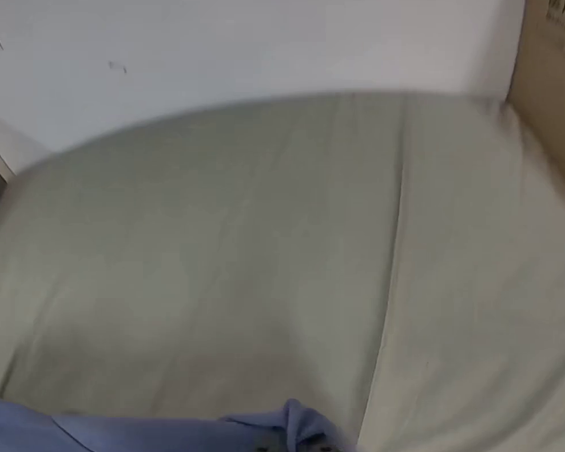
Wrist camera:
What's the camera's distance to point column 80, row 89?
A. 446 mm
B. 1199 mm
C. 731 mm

C

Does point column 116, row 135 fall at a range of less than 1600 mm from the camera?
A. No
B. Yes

B

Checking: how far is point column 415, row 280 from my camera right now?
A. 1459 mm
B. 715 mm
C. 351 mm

C

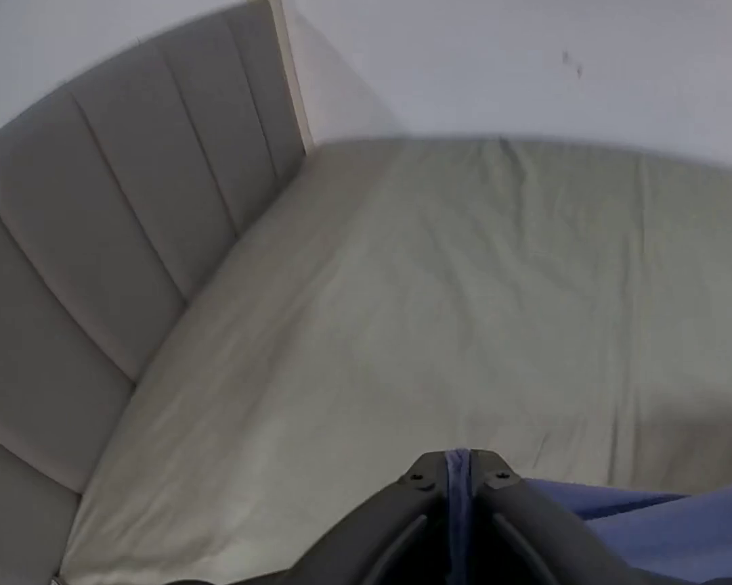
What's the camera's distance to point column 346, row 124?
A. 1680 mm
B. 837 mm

B

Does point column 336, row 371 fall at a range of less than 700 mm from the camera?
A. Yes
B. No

A

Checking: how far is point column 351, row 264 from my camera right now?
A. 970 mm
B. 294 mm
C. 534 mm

C

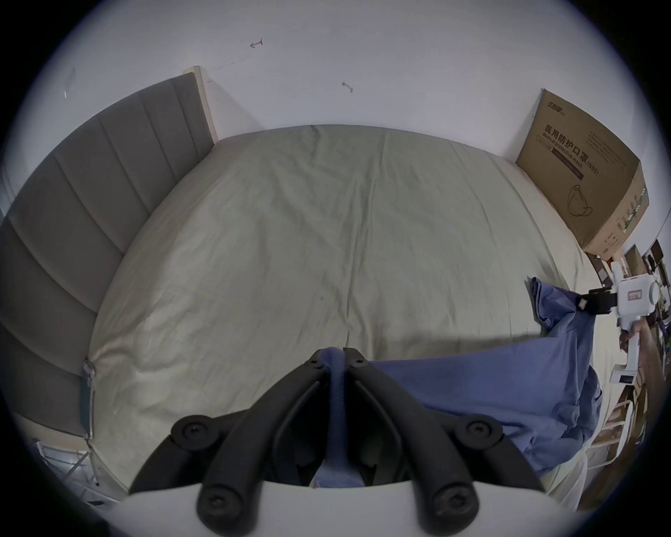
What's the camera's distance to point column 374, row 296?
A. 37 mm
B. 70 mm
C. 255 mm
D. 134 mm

C

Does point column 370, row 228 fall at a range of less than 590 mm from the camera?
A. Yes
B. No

A

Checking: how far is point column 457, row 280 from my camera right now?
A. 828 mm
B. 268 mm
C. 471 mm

B

